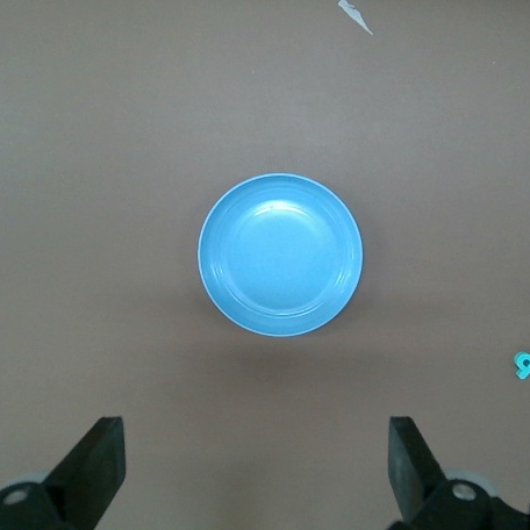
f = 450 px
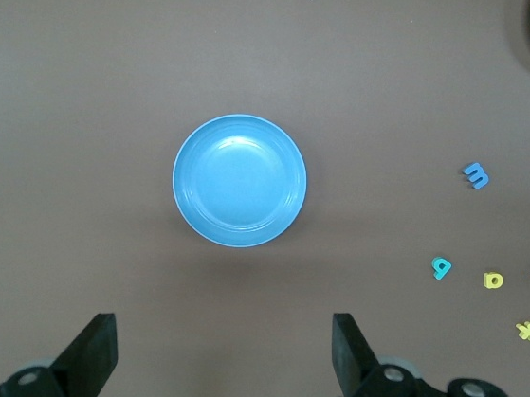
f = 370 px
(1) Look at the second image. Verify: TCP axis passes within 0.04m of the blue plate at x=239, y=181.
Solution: yes
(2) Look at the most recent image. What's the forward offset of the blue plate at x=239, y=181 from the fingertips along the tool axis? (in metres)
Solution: 0.401m
